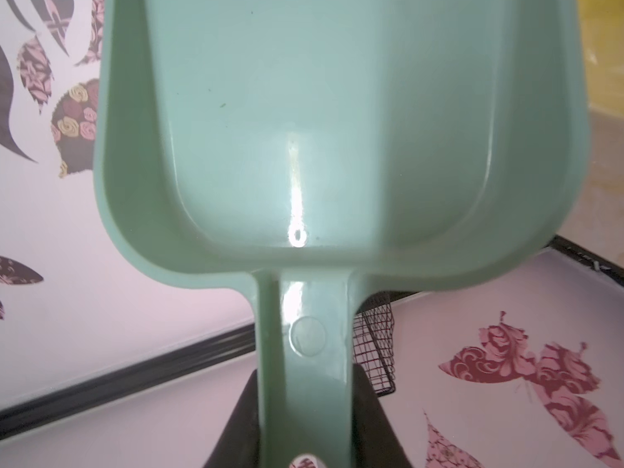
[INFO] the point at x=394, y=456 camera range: 65 mm.
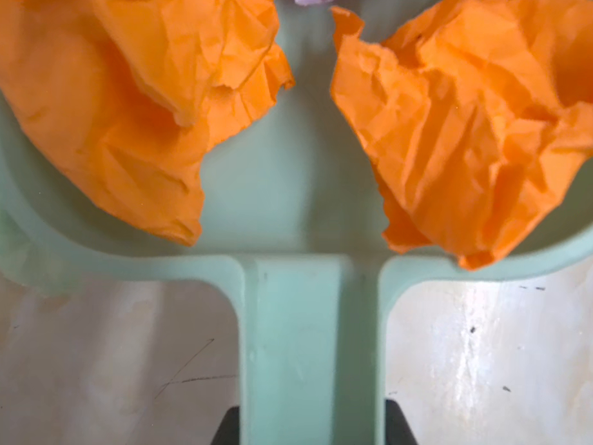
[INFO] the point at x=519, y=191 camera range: 69 mm.
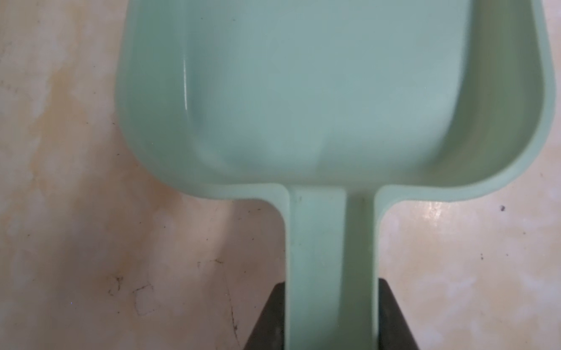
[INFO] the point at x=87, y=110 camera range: 143 mm.
